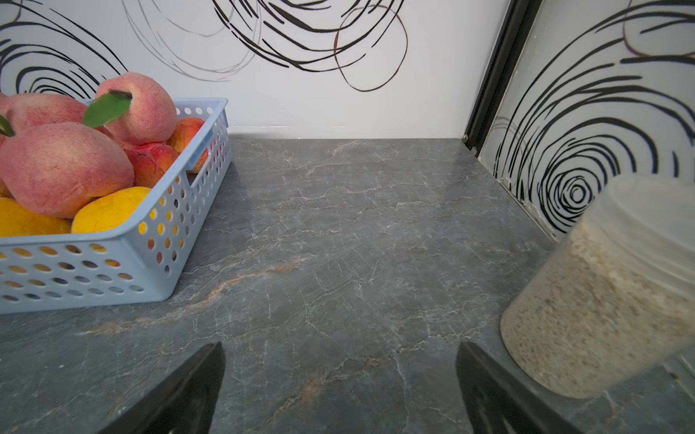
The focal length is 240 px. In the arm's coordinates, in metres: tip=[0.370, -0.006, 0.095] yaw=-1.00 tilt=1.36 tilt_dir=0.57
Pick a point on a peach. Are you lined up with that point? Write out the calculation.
Peach: pixel (146, 124)
Where the gripper would land, going straight down: (342, 422)
Error right in the picture: about -0.203 m
Error up in the picture: about 0.208 m
Picture right, in the arm's axes = (cos(yaw), sin(yaw)) = (cos(-1.00), sin(-1.00)) = (0.540, -0.841)
Picture up, in the arm's axes = (-sin(yaw), cos(yaw)) = (0.841, 0.540)
Move = error right * picture right + error up * picture up = -0.203 * (0.540, -0.841) + 0.208 * (0.841, 0.540) = (0.065, 0.283) m
Goal = tip + move = (0.370, -0.006) + (0.065, 0.283) = (0.435, 0.277) m
Distance to move = sqrt(0.065^2 + 0.283^2) = 0.290 m
Lined up (within 0.02 m)? 0.290 >= 0.02, so no
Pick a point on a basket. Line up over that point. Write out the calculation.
Basket: pixel (121, 266)
Where the gripper would land, going straight down: (342, 422)
Error right in the picture: about -0.155 m
Error up in the picture: about 0.068 m
Picture right, in the arm's axes = (cos(yaw), sin(yaw)) = (cos(-1.00), sin(-1.00)) = (0.540, -0.841)
Picture up, in the arm's axes = (-sin(yaw), cos(yaw)) = (0.841, 0.540)
Move = error right * picture right + error up * picture up = -0.155 * (0.540, -0.841) + 0.068 * (0.841, 0.540) = (-0.027, 0.167) m
Goal = tip + move = (0.370, -0.006) + (-0.027, 0.167) = (0.343, 0.161) m
Distance to move = sqrt((-0.027)^2 + 0.167^2) = 0.169 m
Already lined up (within 0.02 m)? 0.169 >= 0.02, so no
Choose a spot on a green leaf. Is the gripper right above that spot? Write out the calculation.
Green leaf: pixel (109, 106)
Where the gripper would land, going straight down: (342, 422)
Error right in the picture: about -0.218 m
Error up in the picture: about 0.195 m
Picture right, in the arm's axes = (cos(yaw), sin(yaw)) = (cos(-1.00), sin(-1.00)) = (0.540, -0.841)
Picture up, in the arm's axes = (-sin(yaw), cos(yaw)) = (0.841, 0.540)
Move = error right * picture right + error up * picture up = -0.218 * (0.540, -0.841) + 0.195 * (0.841, 0.540) = (0.046, 0.289) m
Goal = tip + move = (0.370, -0.006) + (0.046, 0.289) = (0.416, 0.283) m
Distance to move = sqrt(0.046^2 + 0.289^2) = 0.293 m
Lined up (within 0.02 m)? 0.293 >= 0.02, so no
